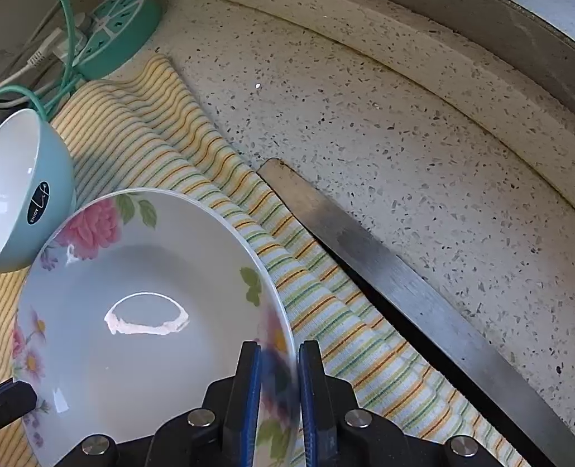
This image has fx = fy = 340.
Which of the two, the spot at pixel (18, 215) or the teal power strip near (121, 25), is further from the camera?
The teal power strip near (121, 25)
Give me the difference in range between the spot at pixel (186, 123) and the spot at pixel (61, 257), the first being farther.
Approx. 0.059 meters
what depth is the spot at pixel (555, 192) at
Approx. 0.155 meters
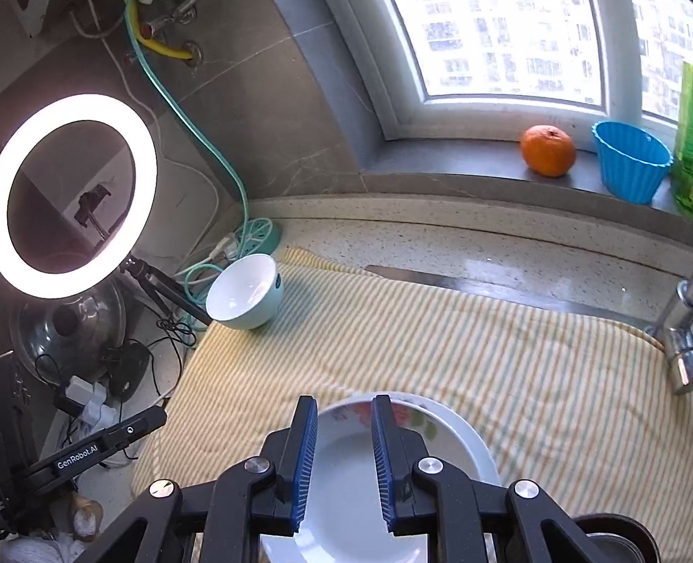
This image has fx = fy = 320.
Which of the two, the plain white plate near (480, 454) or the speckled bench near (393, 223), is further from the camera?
The speckled bench
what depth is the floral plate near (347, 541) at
Approx. 0.193 meters
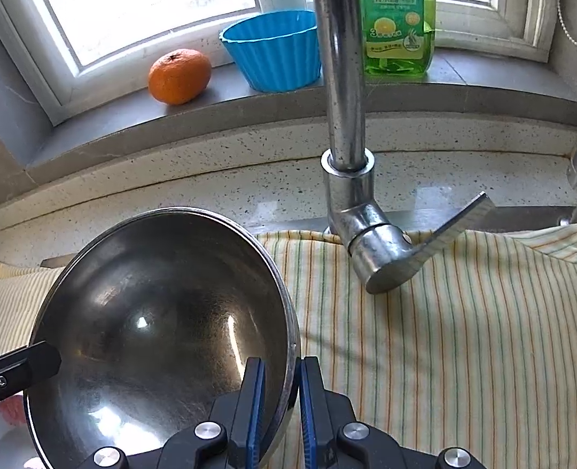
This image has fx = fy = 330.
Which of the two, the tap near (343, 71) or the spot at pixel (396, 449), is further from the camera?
The tap near (343, 71)
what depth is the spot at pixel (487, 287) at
Approx. 0.216 meters
